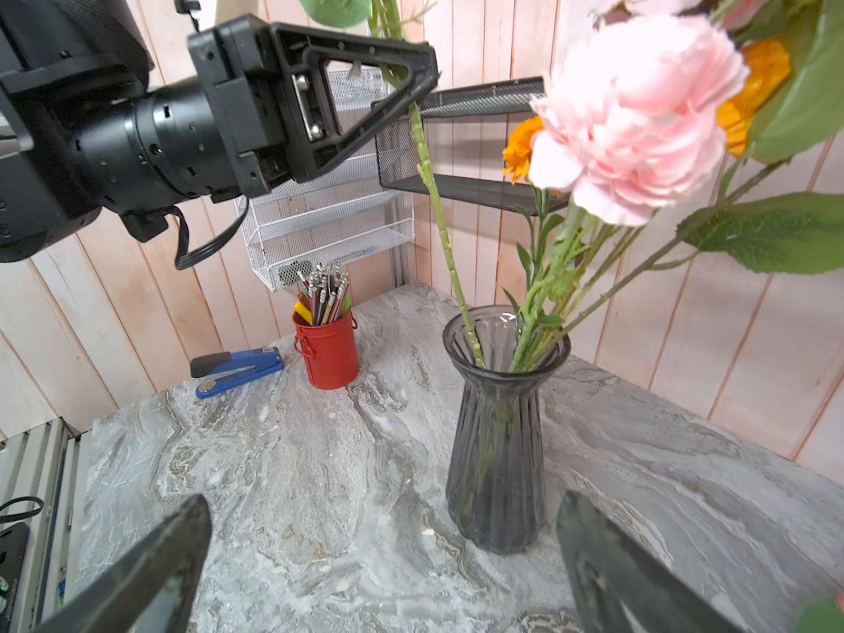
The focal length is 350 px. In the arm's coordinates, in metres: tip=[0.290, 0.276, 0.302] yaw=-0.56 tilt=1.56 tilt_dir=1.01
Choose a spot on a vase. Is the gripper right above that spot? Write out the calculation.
Vase: pixel (497, 462)
Where the gripper would land: below the picture
Error right in the picture ≈ 0.072 m
Error up in the picture ≈ 0.147 m
Picture right, in the arm's axes = (cos(yaw), sin(yaw)) = (cos(-0.56), sin(-0.56)) = (0.847, -0.531)
Picture up, in the arm's axes = (-sin(yaw), cos(yaw)) = (0.531, 0.847)
Move = error right × picture right + error up × picture up = 0.072 × (0.847, -0.531) + 0.147 × (0.531, 0.847) = (0.139, 0.086) m
New position = tip + move = (0.290, 0.276) + (0.139, 0.086) = (0.429, 0.362) m
Distance to move = √(0.139² + 0.086²) = 0.163 m
Lined up (within 0.02 m)? 0.163 ≥ 0.02, so no
